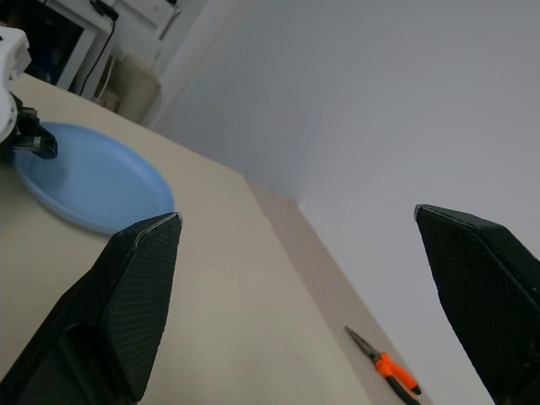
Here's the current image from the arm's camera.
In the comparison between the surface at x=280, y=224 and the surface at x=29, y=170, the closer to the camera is the surface at x=29, y=170.
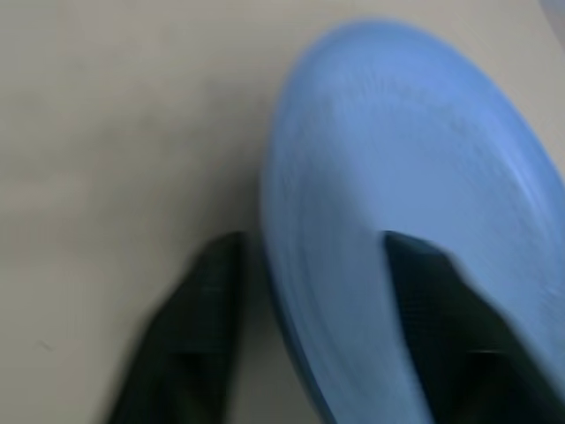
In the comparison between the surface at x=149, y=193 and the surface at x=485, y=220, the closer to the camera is the surface at x=149, y=193.
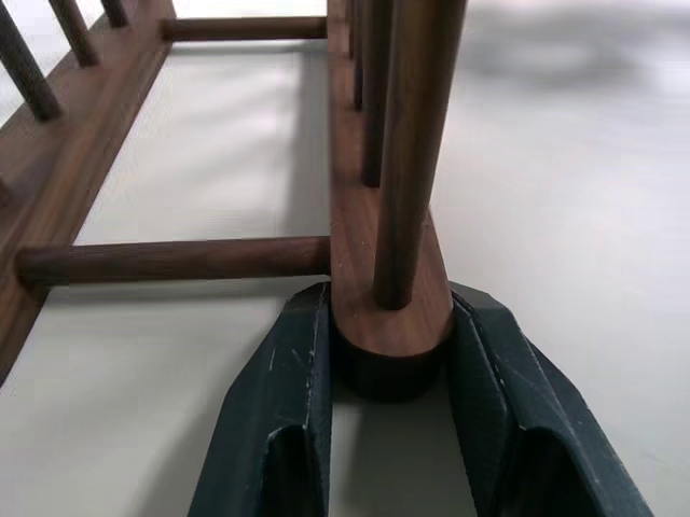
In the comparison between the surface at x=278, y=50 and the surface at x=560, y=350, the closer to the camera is the surface at x=560, y=350.
